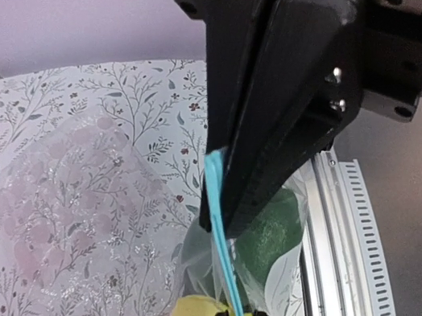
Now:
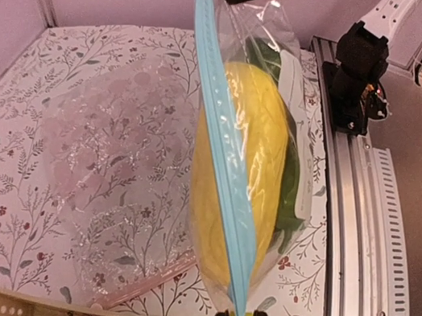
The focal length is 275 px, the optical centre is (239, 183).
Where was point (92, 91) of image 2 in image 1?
[38, 151]
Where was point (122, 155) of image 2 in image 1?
[77, 222]
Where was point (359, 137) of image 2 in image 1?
[323, 153]
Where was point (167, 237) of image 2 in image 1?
[137, 304]
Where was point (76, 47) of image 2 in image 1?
[18, 101]
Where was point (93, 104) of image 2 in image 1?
[41, 167]
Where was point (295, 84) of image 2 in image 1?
hidden
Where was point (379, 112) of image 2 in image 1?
hidden
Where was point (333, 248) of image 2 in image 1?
[309, 283]
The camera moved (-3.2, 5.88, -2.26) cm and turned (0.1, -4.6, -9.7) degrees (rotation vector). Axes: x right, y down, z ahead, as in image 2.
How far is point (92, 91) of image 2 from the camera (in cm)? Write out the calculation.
In image 1: (38, 151)
Lens distortion: too large to triangulate
Estimated depth ≈ 43.0 cm
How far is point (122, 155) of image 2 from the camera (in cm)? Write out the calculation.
In image 1: (77, 222)
Lens distortion: too large to triangulate
Estimated depth ≈ 37.3 cm
